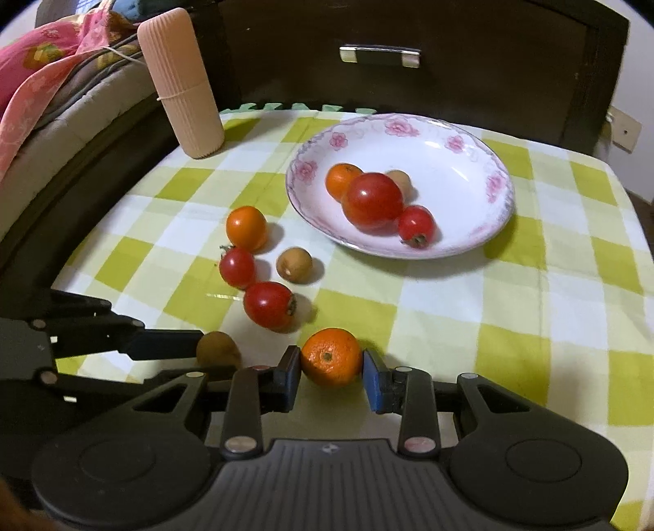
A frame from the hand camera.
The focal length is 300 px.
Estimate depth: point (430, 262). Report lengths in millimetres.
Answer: Roughly 208 mm from the viewpoint.
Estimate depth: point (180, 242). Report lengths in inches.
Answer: Roughly 9.8 in.
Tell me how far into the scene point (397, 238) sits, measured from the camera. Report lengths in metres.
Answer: Depth: 0.212 m.
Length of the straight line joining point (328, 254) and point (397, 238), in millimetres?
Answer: Approximately 52 mm.
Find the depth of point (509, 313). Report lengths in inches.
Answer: 7.0 in from the camera.
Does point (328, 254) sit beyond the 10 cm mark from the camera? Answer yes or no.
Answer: yes
